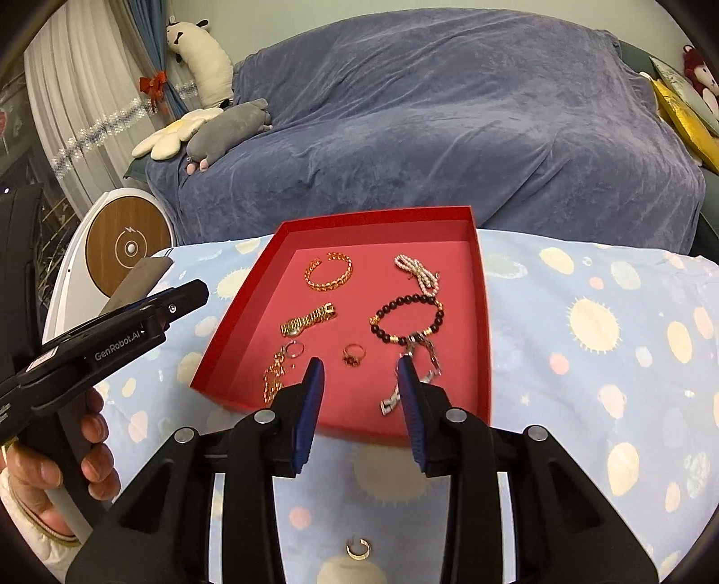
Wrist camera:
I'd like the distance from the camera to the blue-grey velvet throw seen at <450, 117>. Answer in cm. 66.1 cm
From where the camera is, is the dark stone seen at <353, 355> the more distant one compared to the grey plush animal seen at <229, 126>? no
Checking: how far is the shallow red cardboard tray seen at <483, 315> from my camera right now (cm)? 19.4 cm
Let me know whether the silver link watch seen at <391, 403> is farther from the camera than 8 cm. yes
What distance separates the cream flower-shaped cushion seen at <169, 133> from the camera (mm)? 928 mm
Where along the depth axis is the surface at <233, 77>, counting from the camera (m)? 1.149 m
